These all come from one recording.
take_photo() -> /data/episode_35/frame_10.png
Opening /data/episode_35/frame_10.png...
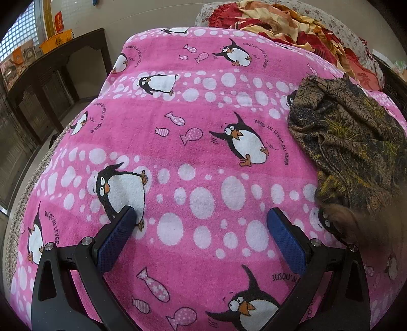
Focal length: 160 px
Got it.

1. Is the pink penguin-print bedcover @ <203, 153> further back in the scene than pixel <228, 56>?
No
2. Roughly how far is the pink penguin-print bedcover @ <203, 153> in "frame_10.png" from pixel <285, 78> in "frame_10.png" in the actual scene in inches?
6.4
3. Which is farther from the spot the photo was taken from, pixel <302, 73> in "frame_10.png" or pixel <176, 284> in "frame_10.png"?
pixel <302, 73> in "frame_10.png"
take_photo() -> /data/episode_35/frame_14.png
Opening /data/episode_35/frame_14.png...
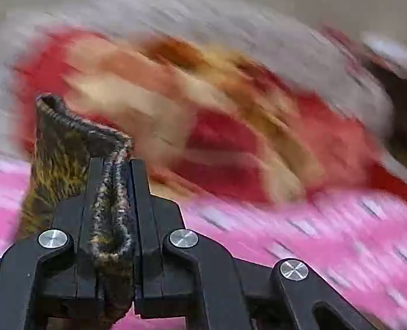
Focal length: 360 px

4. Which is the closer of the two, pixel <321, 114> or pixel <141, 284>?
pixel <141, 284>
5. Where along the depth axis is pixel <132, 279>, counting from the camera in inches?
3.4
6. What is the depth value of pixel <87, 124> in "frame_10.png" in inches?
5.4
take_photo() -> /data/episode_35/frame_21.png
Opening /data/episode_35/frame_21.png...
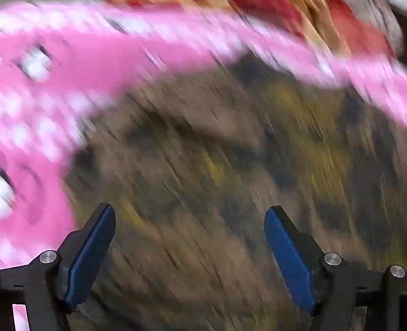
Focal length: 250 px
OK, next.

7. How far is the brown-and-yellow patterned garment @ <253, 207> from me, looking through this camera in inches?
6.7
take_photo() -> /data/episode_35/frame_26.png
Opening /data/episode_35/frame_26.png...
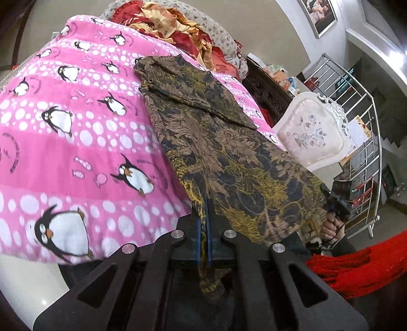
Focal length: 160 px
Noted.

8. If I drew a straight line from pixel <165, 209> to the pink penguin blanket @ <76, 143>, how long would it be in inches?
5.6
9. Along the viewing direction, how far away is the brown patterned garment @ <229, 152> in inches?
13.7
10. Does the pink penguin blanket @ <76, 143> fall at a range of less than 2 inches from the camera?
No
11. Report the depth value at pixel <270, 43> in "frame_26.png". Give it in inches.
53.4
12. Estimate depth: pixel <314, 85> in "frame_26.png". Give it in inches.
75.5
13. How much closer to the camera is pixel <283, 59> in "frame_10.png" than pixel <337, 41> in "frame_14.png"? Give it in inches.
43.1
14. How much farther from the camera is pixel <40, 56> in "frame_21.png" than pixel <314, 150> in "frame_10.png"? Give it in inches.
2.7
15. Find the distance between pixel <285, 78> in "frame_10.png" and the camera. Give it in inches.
6.5
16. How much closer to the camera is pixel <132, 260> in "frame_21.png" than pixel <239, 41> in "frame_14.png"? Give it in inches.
35.0
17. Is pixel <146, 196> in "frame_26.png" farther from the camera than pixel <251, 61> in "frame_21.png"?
No
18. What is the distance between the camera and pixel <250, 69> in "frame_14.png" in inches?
39.3
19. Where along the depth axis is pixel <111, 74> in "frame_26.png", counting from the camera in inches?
10.2
